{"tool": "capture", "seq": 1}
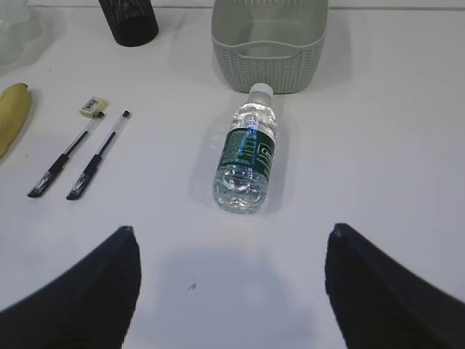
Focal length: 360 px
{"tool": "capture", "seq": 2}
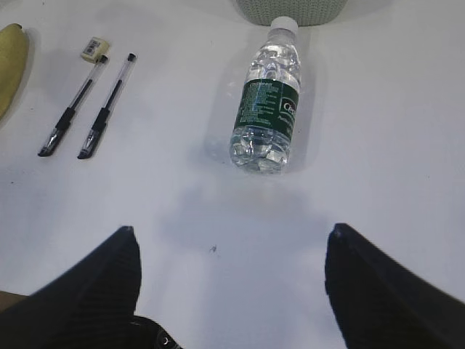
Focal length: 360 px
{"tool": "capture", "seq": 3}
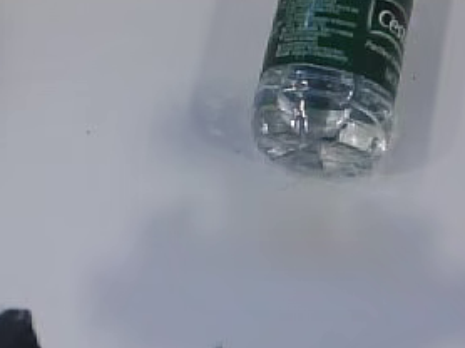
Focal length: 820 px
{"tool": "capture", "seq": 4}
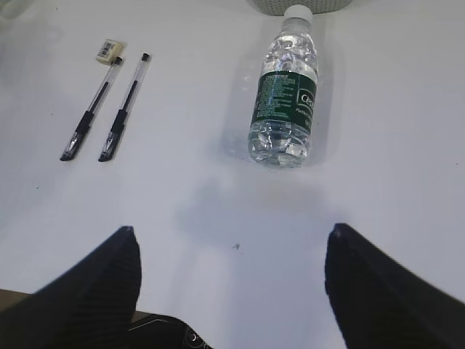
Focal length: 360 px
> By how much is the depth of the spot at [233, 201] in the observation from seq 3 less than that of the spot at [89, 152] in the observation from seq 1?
10.2 cm
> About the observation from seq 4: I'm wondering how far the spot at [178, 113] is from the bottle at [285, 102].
about 14.7 cm
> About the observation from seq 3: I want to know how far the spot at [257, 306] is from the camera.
about 36.5 cm
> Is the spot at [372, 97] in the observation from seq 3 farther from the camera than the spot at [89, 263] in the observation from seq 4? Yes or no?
yes
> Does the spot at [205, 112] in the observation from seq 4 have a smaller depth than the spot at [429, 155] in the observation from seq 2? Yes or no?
no
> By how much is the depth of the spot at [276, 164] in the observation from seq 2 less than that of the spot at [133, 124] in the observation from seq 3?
5.7 cm
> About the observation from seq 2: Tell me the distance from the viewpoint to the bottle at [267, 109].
about 34.5 cm
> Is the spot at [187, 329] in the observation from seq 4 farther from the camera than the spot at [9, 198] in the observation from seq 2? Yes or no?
no
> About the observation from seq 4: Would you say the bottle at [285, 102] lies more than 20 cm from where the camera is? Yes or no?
yes
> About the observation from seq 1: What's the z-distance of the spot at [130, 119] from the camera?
about 51.4 cm
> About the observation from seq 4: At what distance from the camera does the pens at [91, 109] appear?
about 45.1 cm
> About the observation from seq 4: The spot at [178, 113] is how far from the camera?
about 42.8 cm
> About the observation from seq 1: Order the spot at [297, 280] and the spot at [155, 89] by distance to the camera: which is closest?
the spot at [297, 280]
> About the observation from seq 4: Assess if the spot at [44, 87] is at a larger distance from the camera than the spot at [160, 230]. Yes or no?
yes
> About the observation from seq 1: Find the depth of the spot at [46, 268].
about 39.5 cm
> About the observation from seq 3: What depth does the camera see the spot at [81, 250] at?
about 39.0 cm
